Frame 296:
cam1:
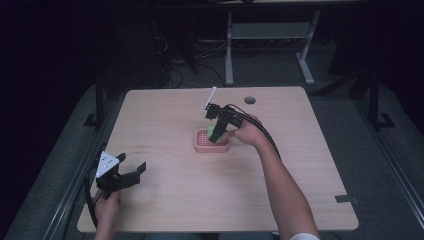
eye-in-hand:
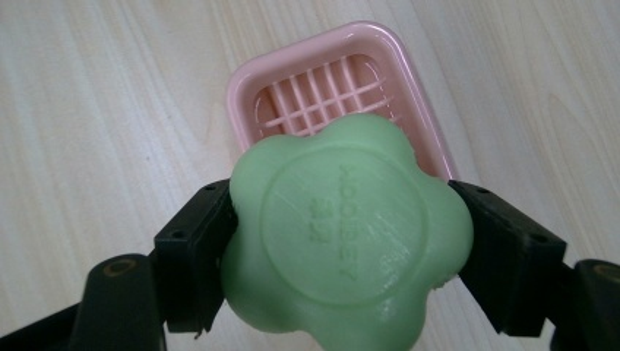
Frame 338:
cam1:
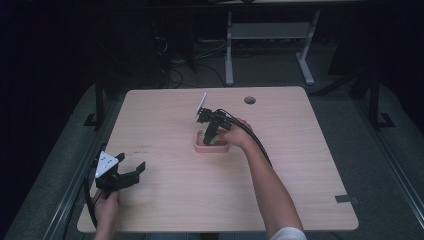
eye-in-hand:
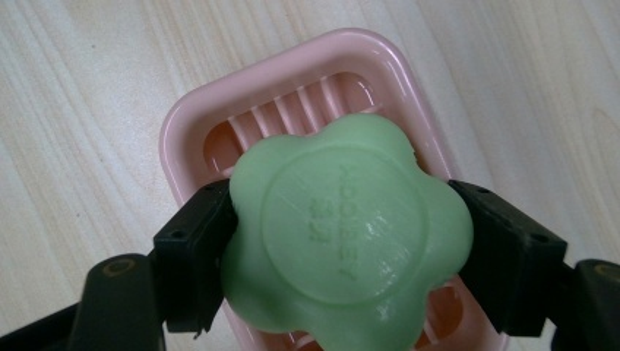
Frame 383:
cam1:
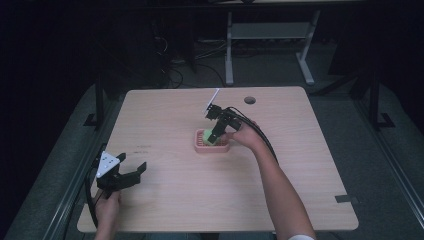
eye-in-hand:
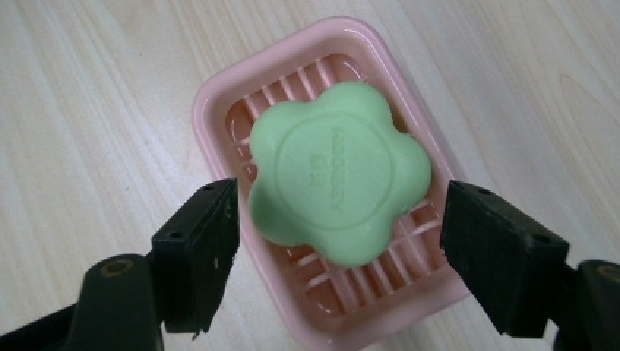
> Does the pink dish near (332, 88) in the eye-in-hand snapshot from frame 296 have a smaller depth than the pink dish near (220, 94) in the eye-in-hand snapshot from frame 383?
no
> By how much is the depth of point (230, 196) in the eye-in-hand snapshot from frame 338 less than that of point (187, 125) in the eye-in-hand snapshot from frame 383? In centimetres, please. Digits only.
8.0
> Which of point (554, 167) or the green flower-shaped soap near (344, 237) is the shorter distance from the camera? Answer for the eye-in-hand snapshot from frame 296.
green flower-shaped soap near (344, 237)
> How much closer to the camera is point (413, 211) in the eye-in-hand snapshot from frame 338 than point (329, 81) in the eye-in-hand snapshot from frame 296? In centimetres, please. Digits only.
8.4
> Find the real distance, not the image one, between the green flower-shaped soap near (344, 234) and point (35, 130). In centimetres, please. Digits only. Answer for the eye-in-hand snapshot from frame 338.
14.3
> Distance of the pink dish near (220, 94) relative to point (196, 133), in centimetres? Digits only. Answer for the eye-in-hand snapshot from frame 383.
1.9
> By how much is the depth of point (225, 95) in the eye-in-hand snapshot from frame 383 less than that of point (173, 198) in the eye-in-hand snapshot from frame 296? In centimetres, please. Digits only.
4.3
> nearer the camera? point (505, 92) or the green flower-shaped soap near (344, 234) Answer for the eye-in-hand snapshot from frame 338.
green flower-shaped soap near (344, 234)
